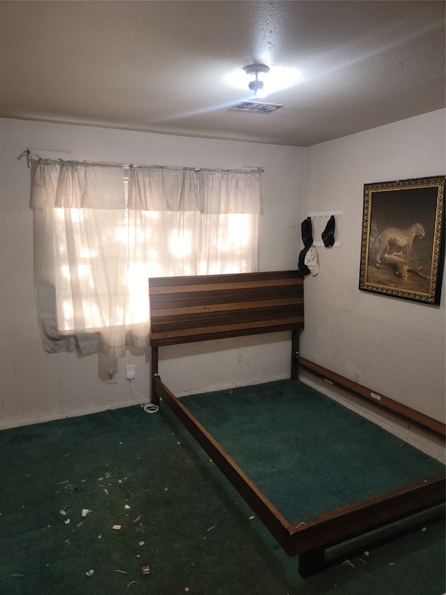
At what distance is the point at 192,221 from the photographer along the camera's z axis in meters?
3.88

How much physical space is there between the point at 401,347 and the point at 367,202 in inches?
51.1

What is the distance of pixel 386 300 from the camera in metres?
3.45

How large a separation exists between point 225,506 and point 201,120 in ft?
9.35

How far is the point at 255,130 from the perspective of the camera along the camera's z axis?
3545 mm

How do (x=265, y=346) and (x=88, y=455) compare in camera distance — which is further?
(x=265, y=346)

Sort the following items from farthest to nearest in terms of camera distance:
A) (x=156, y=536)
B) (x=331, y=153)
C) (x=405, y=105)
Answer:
(x=331, y=153) → (x=405, y=105) → (x=156, y=536)

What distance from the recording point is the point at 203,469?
2.92 meters

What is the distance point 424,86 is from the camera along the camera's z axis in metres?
2.39

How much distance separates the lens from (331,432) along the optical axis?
3480 mm

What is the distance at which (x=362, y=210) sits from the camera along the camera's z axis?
3.64 m

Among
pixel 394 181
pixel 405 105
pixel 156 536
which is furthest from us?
pixel 394 181

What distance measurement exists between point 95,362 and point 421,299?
288 cm

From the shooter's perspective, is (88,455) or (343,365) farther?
(343,365)

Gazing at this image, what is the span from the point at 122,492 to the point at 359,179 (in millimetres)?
3221

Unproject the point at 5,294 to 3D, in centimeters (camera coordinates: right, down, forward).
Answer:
(-183, -3, 336)

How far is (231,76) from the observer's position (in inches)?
86.6

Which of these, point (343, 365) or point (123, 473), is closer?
point (123, 473)

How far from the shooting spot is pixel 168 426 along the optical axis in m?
3.53

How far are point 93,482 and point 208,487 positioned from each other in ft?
2.63

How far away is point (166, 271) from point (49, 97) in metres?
1.74

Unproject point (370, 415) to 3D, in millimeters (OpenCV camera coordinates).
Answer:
(1377, 1101, 3721)

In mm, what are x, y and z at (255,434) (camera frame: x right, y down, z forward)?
(279, 1181, 3424)
